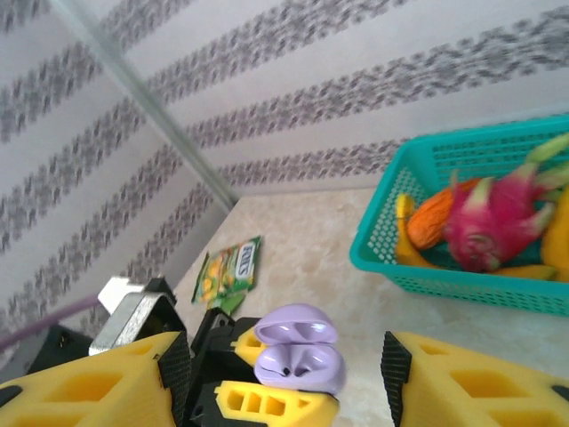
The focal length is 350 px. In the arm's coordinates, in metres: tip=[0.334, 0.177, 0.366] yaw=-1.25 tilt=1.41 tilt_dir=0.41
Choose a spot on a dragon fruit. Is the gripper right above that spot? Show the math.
Dragon fruit: pixel (494, 221)
Spot straight below the gripper: below the picture
Gap right in the picture ≈ 0.133 m
Gap up in the picture ≈ 0.263 m
Picture right, in the arm's axes = (cos(yaw), sin(yaw)) = (cos(-1.25), sin(-1.25)) = (0.315, -0.949)
Picture up, in the arm's axes = (-sin(yaw), cos(yaw)) = (0.949, 0.315)
Move = gap right · picture right + gap up · picture up = 0.133 · (0.315, -0.949) + 0.263 · (0.949, 0.315) = (0.291, -0.043) m
New position = tip + move = (0.334, 0.177) + (0.291, -0.043) = (0.625, 0.134) m
Distance to move = √(0.291² + (-0.043)²) = 0.294 m
Lined up (within 0.02 m)? 0.294 ≥ 0.02, so no
